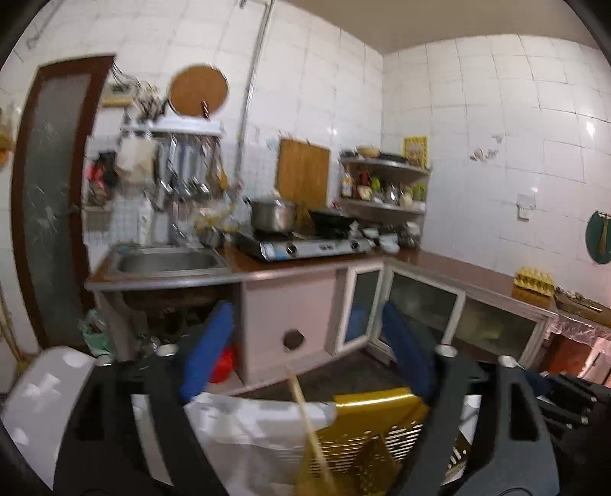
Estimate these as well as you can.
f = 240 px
Where along the depth axis is the point at (237, 304), counting from the camera? Use a full sentence.
The range from the camera to the point at (237, 304) is 0.94 meters.

Where along the depth axis is the point at (273, 62), counting from the camera? Use a full sentence.
The range from the camera to the point at (273, 62) is 1.28 meters.

Where along the depth axis is the point at (461, 240), counting from the camera? Use a full sentence.
The range from the camera to the point at (461, 240) is 1.49 meters.

Where along the depth axis is the point at (314, 388), counting from the camera? Use a full sentence.
The range from the camera to the point at (314, 388) is 1.15 meters.

Where along the depth axis is the point at (411, 221), counting from the camera? Use a full sentence.
The range from the camera to the point at (411, 221) is 1.82 meters.

Where along the depth axis is the point at (202, 209), counting from the camera? Use a full sentence.
The range from the camera to the point at (202, 209) is 1.24 meters.

The point at (188, 323) is how far from the camera? Use a full sentence.
In camera coordinates, the point at (188, 323) has a depth of 1.13 meters.

